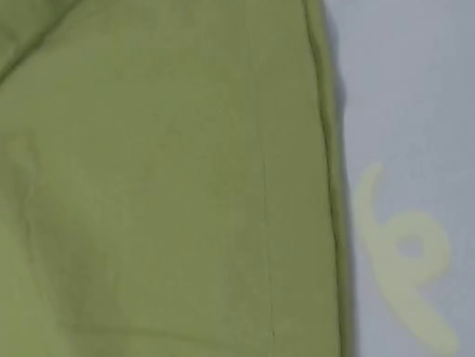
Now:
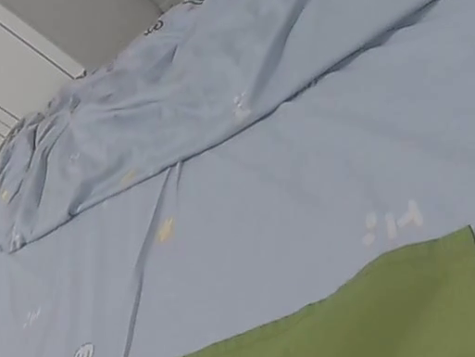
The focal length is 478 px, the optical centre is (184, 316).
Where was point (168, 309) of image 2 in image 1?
out of view
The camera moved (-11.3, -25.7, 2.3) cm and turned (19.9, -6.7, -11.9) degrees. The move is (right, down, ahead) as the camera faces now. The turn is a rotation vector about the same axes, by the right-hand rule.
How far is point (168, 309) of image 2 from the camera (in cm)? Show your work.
In image 1: out of view, so can't triangulate
Depth by eye ≈ 51.7 cm
